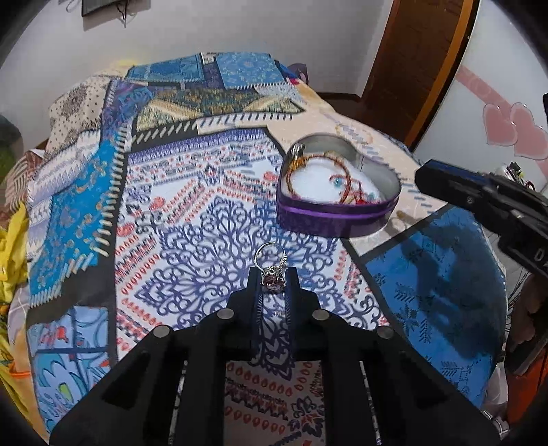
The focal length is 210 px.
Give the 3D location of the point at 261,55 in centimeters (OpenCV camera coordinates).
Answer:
(-4.5, -56.7, 55.9)

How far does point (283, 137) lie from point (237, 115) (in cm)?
6.9

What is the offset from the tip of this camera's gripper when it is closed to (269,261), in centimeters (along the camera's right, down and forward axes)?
(-0.3, -0.7, 1.3)

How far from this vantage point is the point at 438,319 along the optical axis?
4.36 inches

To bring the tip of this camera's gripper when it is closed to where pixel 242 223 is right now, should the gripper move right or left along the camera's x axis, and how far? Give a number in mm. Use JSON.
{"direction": "left", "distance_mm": 24}

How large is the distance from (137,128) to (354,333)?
29.2 centimetres

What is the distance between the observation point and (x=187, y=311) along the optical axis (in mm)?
111

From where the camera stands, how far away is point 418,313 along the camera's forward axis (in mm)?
117

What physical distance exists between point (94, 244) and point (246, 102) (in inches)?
10.26

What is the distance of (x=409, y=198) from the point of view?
177 mm

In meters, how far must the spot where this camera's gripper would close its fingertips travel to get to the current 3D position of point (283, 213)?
0.044

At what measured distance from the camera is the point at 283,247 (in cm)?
15.1

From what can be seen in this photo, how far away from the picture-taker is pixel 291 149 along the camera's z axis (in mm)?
175

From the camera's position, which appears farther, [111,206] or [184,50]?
[184,50]

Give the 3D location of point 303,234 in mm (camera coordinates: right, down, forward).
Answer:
(22, 10, 158)

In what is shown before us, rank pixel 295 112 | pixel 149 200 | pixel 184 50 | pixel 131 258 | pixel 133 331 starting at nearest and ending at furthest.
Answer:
pixel 133 331 → pixel 131 258 → pixel 149 200 → pixel 295 112 → pixel 184 50

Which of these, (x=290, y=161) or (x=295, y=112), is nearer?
(x=290, y=161)

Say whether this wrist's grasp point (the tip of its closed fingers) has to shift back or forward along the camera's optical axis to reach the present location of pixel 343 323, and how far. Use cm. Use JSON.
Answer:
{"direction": "back", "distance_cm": 5.7}

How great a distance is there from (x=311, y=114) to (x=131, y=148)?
0.246 meters

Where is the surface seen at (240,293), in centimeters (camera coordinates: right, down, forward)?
(-1.6, 3.5, 9.7)

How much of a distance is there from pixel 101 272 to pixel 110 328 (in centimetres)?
4.1

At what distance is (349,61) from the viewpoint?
1450mm

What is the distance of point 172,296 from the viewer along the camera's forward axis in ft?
0.380

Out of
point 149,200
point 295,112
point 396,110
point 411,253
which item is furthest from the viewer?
point 396,110

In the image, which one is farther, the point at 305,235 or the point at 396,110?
the point at 396,110

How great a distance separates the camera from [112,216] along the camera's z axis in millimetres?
137

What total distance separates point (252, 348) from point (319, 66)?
1944 millimetres
